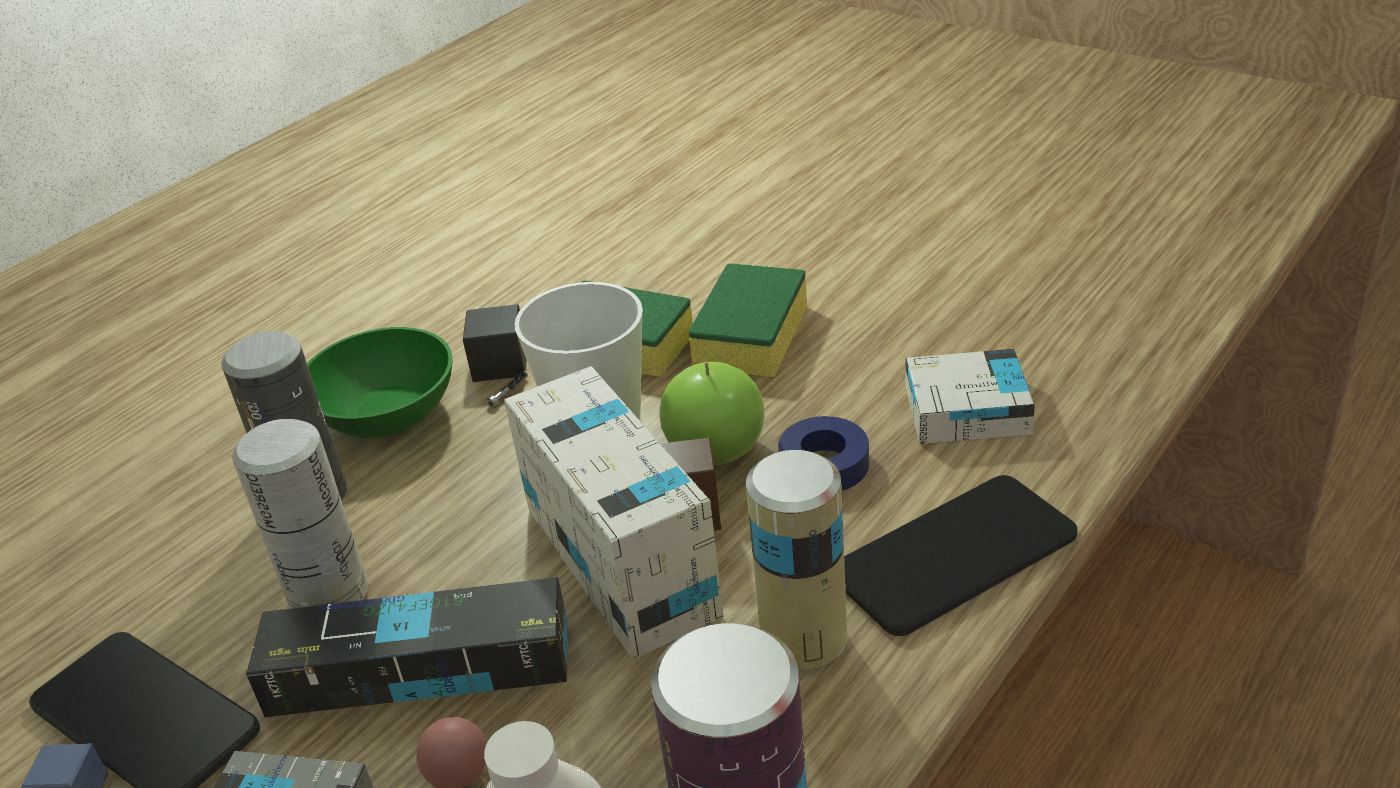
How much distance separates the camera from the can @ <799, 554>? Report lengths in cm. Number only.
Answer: 75.1
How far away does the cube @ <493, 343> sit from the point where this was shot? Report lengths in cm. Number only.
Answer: 106.6
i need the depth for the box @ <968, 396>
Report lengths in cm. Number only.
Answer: 96.7
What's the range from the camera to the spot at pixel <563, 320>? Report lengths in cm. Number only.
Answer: 100.6
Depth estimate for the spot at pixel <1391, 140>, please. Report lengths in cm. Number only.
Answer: 135.4
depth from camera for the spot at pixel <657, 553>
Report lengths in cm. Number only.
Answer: 79.5
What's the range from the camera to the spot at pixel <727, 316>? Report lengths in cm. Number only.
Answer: 106.4
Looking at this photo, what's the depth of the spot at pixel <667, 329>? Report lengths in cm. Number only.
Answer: 106.2
